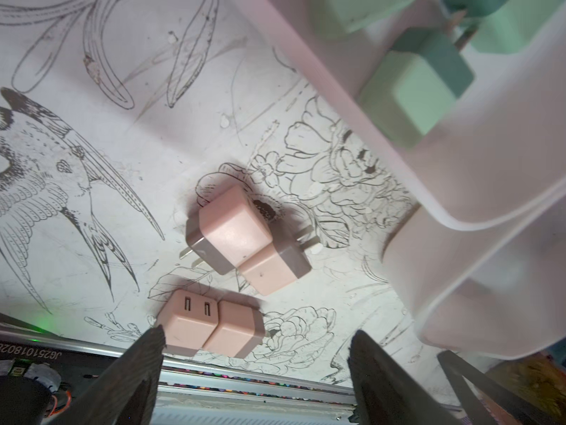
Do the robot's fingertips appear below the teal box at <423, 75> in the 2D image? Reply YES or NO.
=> YES.
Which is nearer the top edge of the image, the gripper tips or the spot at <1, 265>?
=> The spot at <1, 265> is closer to the top edge than the gripper tips.
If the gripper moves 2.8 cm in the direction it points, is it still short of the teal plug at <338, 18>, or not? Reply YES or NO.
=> YES
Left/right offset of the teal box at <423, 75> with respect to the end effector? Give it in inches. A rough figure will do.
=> About 3 in to the right.
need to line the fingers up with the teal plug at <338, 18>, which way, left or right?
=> Right.
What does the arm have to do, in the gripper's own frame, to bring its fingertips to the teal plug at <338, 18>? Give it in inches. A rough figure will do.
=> Move the gripper 1 in to the right, 4 in up and 2 in forward.
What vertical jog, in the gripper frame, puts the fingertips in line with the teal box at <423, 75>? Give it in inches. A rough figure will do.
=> The up/down move of the end effector in its own frame that lines it up with the teal box at <423, 75> is 4 in up.
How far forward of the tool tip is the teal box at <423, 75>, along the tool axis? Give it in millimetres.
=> About 72 mm, forward only.
